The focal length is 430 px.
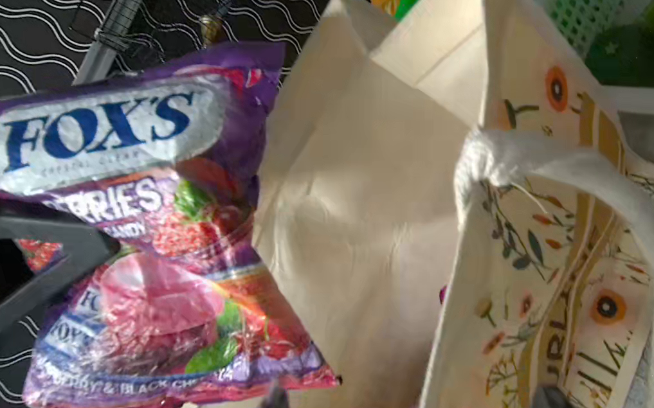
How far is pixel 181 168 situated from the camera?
162 mm

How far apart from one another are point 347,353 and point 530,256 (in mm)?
216

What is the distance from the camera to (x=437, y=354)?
13.6 cm

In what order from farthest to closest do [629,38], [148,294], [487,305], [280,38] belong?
[280,38] → [629,38] → [148,294] → [487,305]

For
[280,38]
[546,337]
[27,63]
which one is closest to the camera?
[546,337]

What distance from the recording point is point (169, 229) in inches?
6.68

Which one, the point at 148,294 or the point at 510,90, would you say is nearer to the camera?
the point at 510,90

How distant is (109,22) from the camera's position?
2.204 ft

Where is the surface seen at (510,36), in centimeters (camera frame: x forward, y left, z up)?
(17.2, -8.0, 6.9)

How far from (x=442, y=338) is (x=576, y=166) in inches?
2.92

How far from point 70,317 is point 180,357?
4.8 cm

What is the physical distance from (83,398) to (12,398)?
0.630 m

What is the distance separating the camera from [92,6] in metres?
0.676

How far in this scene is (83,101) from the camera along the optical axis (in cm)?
18.3

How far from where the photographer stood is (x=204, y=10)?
74.7 centimetres

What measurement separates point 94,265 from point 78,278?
11 millimetres

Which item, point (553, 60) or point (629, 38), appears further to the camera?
point (629, 38)

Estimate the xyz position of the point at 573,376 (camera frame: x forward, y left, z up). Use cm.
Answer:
(34.2, -20.8, -13.6)

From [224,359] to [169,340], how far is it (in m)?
0.024

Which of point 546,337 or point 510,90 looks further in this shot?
point 546,337

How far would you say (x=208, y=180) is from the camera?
0.165m

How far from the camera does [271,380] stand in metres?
0.187

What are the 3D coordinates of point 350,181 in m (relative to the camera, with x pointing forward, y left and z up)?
(0.323, -0.020, 0.017)
